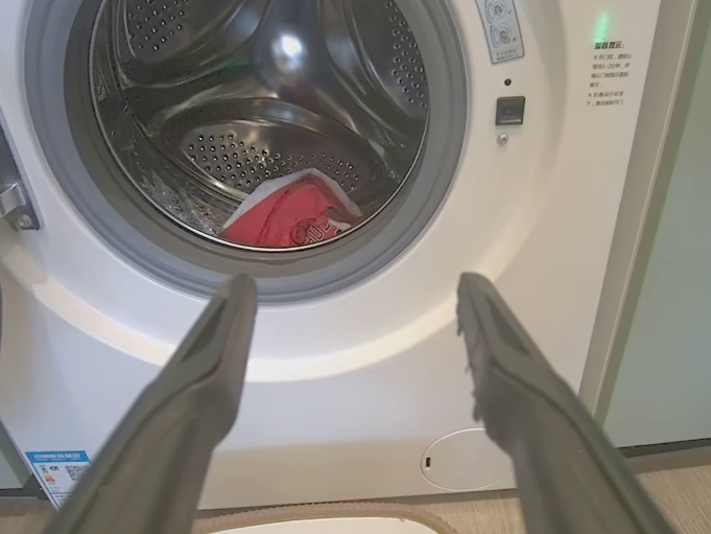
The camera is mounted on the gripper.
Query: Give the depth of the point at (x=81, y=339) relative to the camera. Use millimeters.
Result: Roughly 488 millimeters
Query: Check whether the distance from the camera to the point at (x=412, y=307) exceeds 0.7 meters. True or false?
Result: False
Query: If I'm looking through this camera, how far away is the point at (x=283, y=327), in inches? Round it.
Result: Roughly 20 inches
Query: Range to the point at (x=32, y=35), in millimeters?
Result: Roughly 354 millimeters
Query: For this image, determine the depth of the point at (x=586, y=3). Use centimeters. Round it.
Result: Roughly 34 centimeters
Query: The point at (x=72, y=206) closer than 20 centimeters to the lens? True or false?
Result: False
